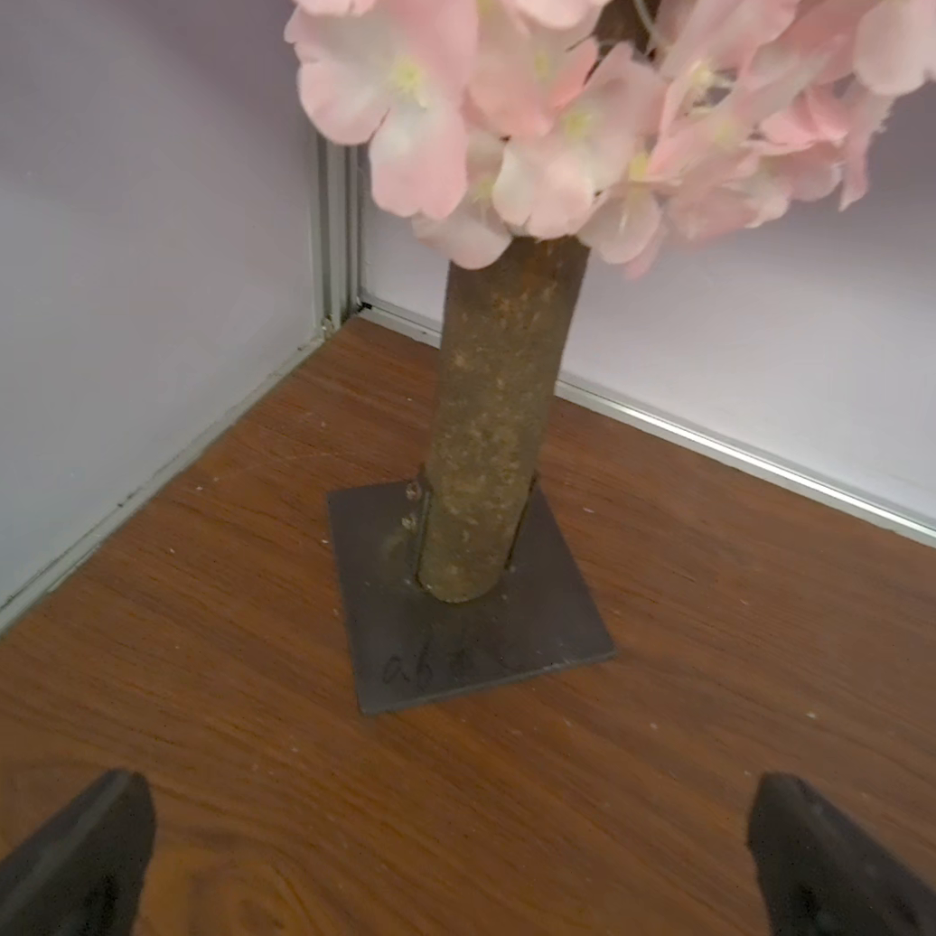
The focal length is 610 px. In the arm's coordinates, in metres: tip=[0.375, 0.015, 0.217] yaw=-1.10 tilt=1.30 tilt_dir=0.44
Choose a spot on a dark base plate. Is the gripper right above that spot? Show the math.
Dark base plate: at (432, 649)
Where the gripper would land: below the image
Gap right in the image ≈ 0.016 m
Gap up in the image ≈ 0.124 m
Image right, in the arm's axes = (cos(yaw), sin(yaw)) = (cos(-1.10), sin(-1.10)) = (0.454, -0.891)
Image up, in the arm's axes = (-sin(yaw), cos(yaw)) = (0.891, 0.454)
Move = gap right × image right + gap up × image up = 0.016 × (0.454, -0.891) + 0.124 × (0.891, 0.454) = (0.118, 0.042) m
Goal = tip + move = (0.375, 0.015) + (0.118, 0.042) = (0.493, 0.057) m
Length of the move = √(0.118² + 0.042²) = 0.125 m
Lined up (within 0.02 m)? 0.125 ≥ 0.02, so no
